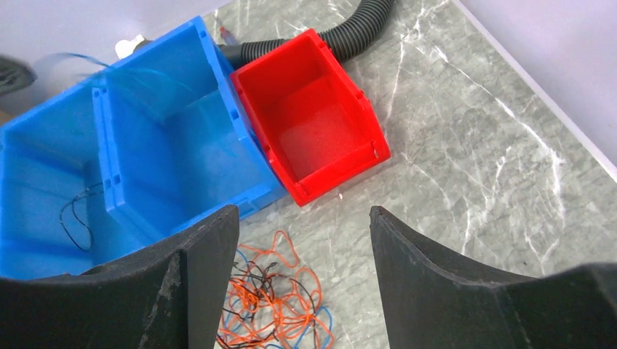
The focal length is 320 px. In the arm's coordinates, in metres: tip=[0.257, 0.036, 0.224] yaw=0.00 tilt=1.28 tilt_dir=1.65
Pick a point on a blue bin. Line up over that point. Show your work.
Blue bin: at (185, 166)
Spot straight below the gripper: (361, 266)
Error right in the image ~ -0.241 m
Error up in the image ~ 0.144 m
Image right, in the arm's axes = (cos(yaw), sin(yaw)) = (cos(0.00), sin(0.00)) = (1.000, 0.000)
Image up, in the arm's axes = (-sin(yaw), cos(yaw)) = (0.000, 1.000)
Move = error right * image right + error up * image up = -0.241 * (1.000, 0.000) + 0.144 * (0.000, 1.000) = (-0.241, 0.144) m
Target = tip + move = (0.257, 0.036) + (-0.241, 0.144) = (0.016, 0.180) m
Distance to move = sqrt((-0.241)**2 + 0.144**2) = 0.281 m
Already lined up (within 0.02 m)? 0.281 >= 0.02, so no
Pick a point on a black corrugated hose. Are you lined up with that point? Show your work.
Black corrugated hose: at (350, 38)
Spot straight below the gripper: (361, 266)
Error right in the image ~ 0.008 m, ignoring height (the point only appears left of the landing spot because of the viewpoint)
Error up in the image ~ 0.294 m
Image right, in the arm's axes = (cos(yaw), sin(yaw)) = (cos(0.00), sin(0.00)) = (1.000, 0.000)
Image up, in the arm's axes = (-sin(yaw), cos(yaw)) = (0.000, 1.000)
Move = error right * image right + error up * image up = 0.008 * (1.000, 0.000) + 0.294 * (0.000, 1.000) = (0.008, 0.294) m
Target = tip + move = (0.257, 0.036) + (0.008, 0.294) = (0.265, 0.330) m
Distance to move = sqrt(0.008**2 + 0.294**2) = 0.294 m
Lined up (within 0.02 m)? 0.294 >= 0.02, so no
